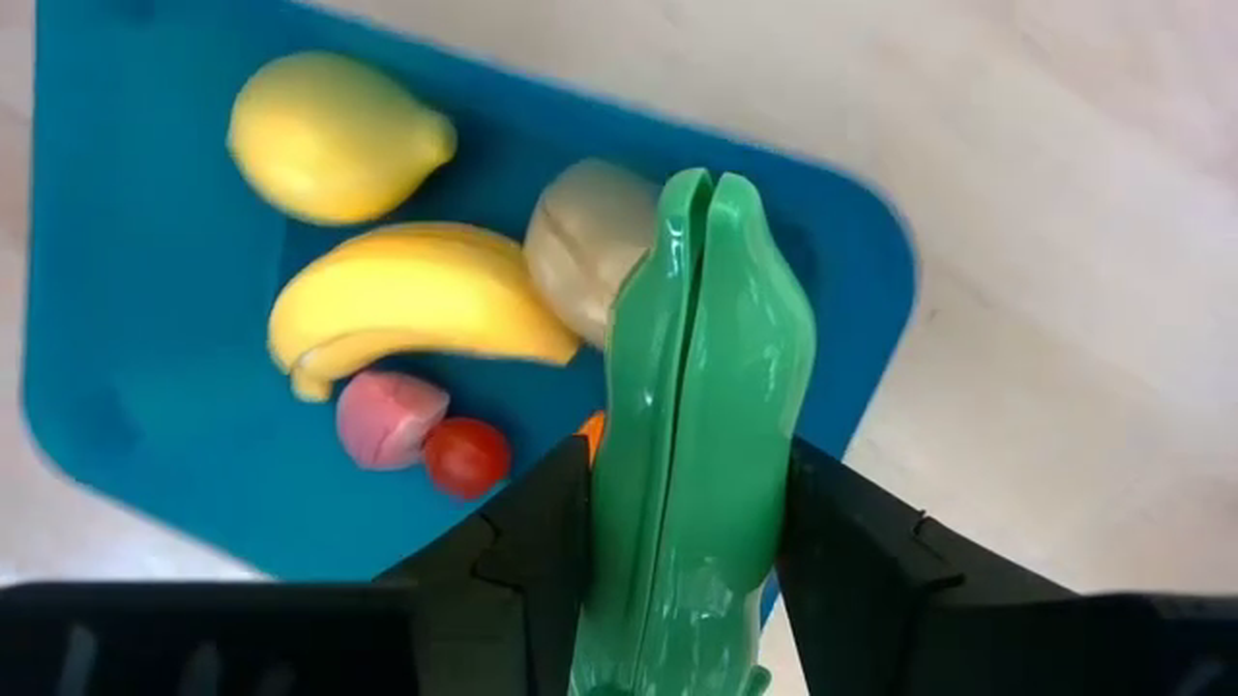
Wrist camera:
the lemon near (337, 134) grip opening: 5 cm
the glossy green toy vegetable near (695, 368) observed depth: 8 cm
the lemon near (337, 134) to the banana near (414, 300) dist: 4 cm
